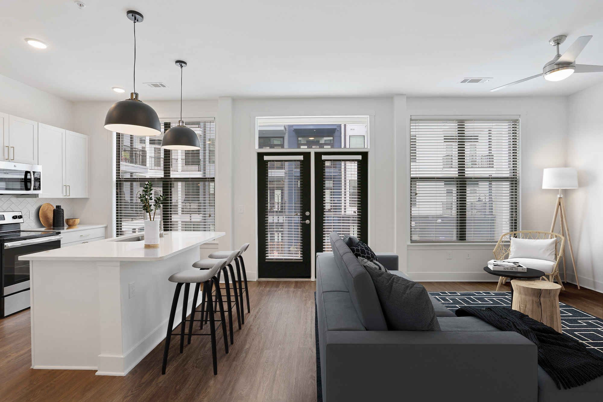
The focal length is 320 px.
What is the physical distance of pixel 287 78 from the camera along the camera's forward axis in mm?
4199

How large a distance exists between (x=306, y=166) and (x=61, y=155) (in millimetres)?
3615

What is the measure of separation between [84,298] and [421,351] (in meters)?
2.36

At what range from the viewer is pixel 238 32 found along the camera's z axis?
3.02 m

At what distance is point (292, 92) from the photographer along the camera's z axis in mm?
4762

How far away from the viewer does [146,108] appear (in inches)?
100.0

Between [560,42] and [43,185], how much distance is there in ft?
20.8

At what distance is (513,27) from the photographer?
2.92 m

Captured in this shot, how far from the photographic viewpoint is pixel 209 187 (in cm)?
516

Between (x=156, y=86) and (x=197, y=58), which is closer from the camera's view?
(x=197, y=58)

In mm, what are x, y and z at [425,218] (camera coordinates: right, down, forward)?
(1981, 284, 5055)

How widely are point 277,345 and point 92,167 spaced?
4.41 m

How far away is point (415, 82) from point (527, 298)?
117 inches

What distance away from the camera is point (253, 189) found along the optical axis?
506cm

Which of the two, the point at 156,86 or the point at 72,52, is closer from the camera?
the point at 72,52

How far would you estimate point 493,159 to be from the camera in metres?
5.00

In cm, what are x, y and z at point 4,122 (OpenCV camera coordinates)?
(-352, -93, 376)

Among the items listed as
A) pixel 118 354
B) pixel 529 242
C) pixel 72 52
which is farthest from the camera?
pixel 529 242

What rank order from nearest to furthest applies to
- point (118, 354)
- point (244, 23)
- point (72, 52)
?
point (118, 354) < point (244, 23) < point (72, 52)

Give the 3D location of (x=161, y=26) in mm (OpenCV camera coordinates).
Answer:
(-1284, -1598, 2902)

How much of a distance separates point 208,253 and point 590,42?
547cm

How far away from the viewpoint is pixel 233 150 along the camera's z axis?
508 cm

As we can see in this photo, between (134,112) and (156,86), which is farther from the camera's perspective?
(156,86)
